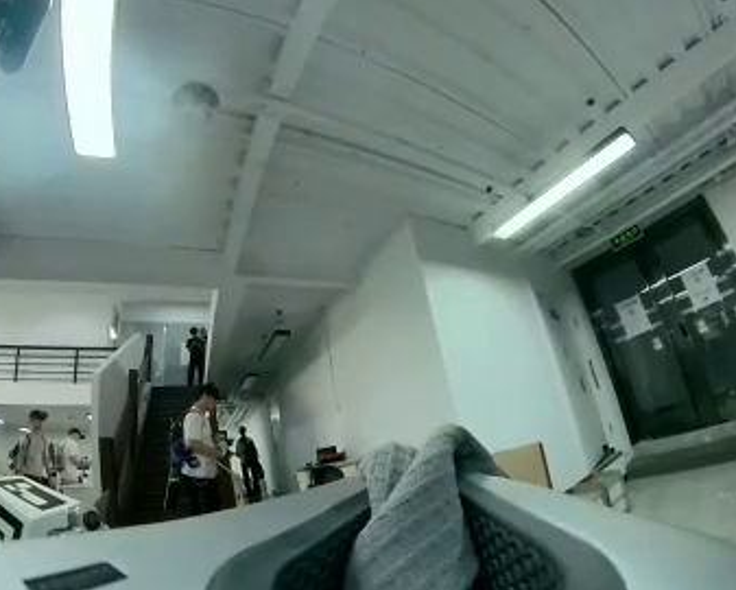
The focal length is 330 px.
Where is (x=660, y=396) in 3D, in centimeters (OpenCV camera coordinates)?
(342.1, 119.0, 287.9)

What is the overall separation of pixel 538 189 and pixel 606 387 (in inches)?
106.98

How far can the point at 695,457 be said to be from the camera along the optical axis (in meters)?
2.229

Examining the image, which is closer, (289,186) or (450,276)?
(289,186)

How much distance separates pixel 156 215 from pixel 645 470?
17.562 feet

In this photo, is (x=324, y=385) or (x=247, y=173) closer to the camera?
(x=247, y=173)

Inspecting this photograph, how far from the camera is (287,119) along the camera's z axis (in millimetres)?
1833

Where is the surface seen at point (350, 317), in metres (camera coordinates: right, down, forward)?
(-0.198, 0.255, 3.687)

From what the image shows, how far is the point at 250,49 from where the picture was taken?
1405 millimetres

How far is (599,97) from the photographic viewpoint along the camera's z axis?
1.776m

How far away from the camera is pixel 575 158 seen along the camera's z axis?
2181 mm

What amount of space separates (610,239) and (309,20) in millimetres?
3470

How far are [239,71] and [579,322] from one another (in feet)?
14.195

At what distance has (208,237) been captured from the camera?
2706 mm

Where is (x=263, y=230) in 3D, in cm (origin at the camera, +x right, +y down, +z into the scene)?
(-88.7, -54.2, 276.1)

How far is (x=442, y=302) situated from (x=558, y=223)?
1709 millimetres

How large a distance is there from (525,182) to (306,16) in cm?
216.8

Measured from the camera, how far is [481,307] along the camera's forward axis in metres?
2.745

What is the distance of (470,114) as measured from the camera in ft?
6.350

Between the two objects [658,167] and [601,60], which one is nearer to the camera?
[601,60]

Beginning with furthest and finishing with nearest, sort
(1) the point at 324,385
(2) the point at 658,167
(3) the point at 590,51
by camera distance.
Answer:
(1) the point at 324,385
(2) the point at 658,167
(3) the point at 590,51

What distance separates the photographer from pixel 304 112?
1.534 m

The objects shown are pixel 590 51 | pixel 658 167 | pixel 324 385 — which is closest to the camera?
pixel 590 51
